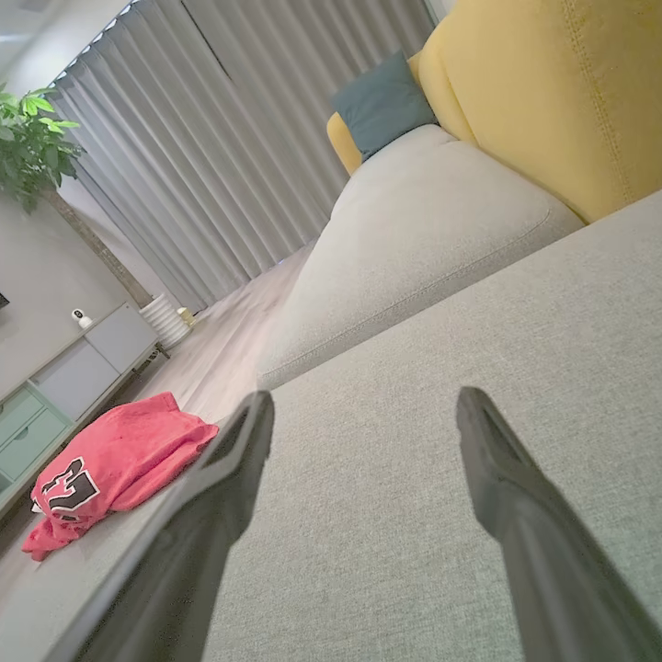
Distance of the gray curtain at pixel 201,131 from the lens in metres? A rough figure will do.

3.53 meters.

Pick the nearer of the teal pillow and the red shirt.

The red shirt.

